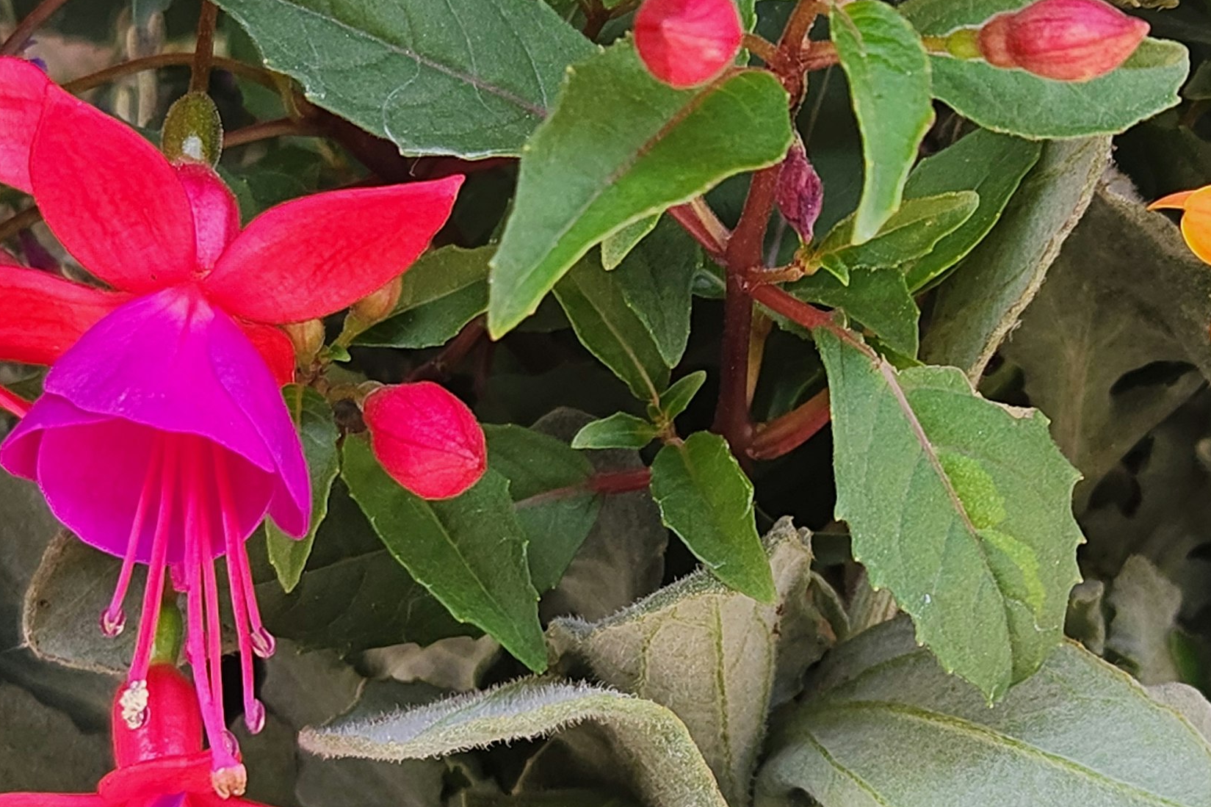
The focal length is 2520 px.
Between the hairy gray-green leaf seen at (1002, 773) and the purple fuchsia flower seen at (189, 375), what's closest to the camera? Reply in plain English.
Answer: The nearer one is the purple fuchsia flower.
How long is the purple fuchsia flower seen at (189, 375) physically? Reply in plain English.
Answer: close to 4.5 cm
